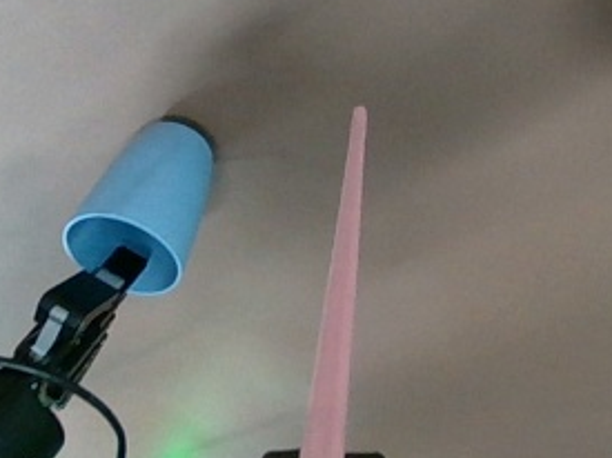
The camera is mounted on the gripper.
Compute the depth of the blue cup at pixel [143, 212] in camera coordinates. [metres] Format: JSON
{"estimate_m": 0.532}
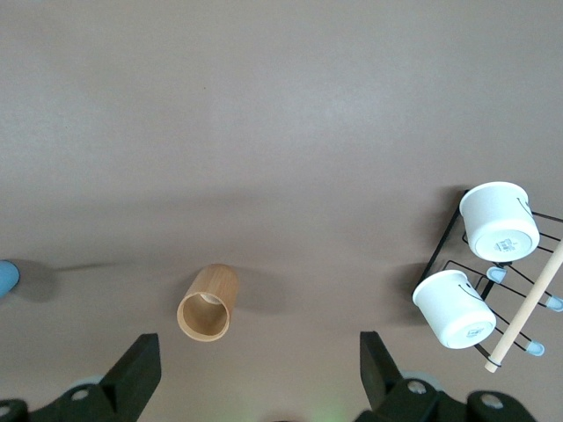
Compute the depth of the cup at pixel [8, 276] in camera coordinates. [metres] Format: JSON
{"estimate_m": 0.586}
